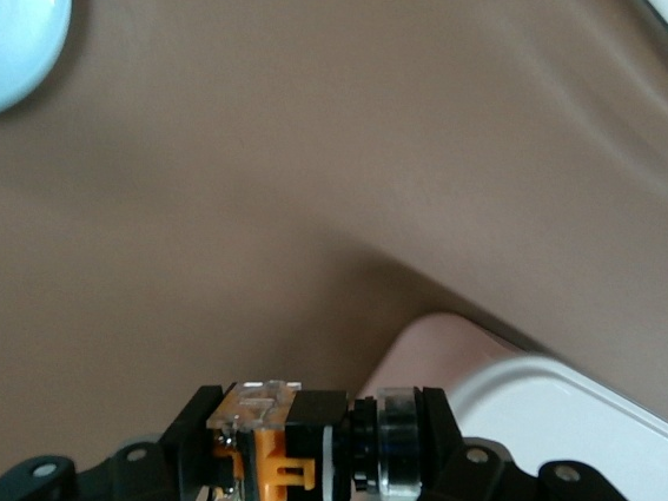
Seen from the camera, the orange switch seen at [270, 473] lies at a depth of 13cm.
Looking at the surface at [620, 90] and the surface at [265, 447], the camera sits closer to the surface at [265, 447].
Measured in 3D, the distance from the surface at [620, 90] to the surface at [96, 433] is 56cm.
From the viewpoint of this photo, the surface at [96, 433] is 40cm away.
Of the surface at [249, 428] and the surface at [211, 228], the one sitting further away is the surface at [211, 228].
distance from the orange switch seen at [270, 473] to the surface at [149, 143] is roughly 28cm
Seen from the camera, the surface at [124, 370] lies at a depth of 39cm.
